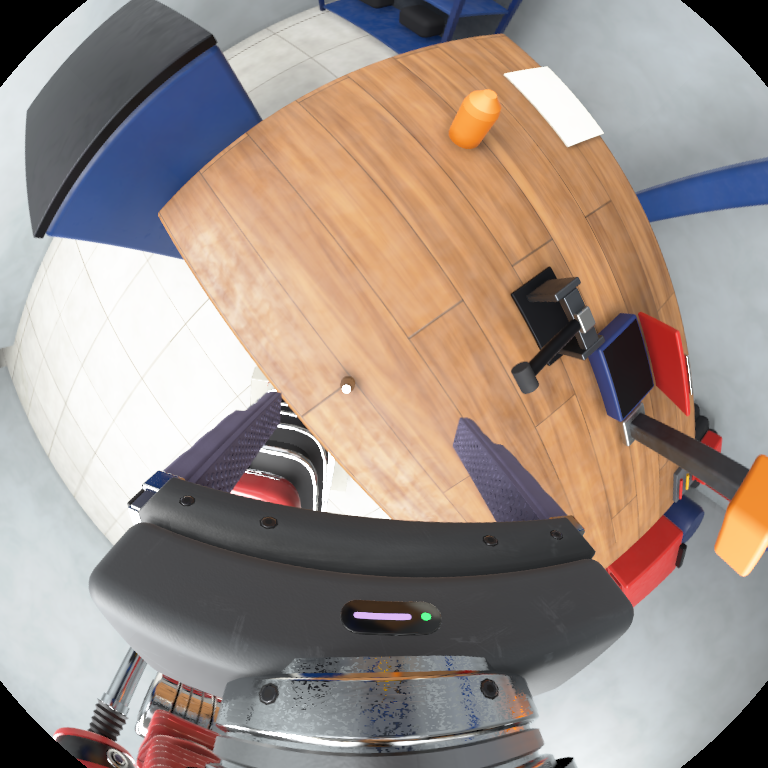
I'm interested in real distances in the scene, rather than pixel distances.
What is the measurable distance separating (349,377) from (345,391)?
0.038m

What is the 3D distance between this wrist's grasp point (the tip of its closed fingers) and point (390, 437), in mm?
390

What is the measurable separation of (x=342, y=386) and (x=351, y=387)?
19 millimetres

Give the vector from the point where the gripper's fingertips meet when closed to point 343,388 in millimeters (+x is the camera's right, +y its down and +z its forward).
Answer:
(-61, -19, 305)

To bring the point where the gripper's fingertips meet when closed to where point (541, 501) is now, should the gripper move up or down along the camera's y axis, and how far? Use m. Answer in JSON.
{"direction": "down", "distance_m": 0.024}

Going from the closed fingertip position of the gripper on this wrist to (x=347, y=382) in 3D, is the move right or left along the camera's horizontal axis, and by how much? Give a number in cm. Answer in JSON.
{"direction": "left", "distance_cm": 5.6}

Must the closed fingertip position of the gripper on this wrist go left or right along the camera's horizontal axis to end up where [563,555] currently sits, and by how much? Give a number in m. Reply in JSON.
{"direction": "right", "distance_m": 0.060}

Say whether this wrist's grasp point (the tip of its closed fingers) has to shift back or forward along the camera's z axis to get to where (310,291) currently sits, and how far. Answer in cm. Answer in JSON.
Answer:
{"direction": "forward", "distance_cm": 30.3}

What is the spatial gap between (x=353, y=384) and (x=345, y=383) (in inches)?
0.76

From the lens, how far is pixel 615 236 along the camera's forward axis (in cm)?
49.7

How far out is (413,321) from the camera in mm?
533

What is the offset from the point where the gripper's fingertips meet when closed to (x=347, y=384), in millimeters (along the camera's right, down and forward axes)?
(-54, -26, 306)

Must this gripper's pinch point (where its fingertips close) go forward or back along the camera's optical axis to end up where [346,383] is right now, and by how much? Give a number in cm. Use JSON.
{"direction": "forward", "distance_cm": 31.2}

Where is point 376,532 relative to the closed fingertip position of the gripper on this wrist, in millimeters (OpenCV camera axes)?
(8, 11, -138)

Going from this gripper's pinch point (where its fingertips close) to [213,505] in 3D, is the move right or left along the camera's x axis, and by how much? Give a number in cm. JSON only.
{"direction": "left", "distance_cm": 3.5}

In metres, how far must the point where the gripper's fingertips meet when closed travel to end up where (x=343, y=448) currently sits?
0.403

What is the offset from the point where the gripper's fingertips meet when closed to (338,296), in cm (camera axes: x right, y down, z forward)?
(-7.3, -18.7, 30.9)

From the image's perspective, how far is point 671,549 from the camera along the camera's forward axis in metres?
0.845

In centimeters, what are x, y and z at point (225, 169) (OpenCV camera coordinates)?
(-33.1, -44.7, 43.1)

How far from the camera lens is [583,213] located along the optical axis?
0.484 meters
